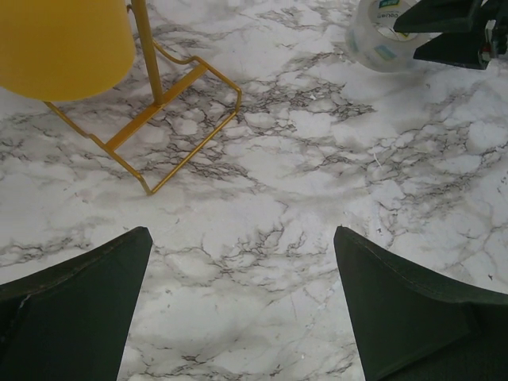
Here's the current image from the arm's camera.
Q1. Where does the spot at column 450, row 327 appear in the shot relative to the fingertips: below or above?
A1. below

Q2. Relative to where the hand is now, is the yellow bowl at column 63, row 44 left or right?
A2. left

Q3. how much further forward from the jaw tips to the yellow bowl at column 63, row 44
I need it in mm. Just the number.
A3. 69

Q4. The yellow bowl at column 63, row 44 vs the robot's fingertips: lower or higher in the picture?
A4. higher

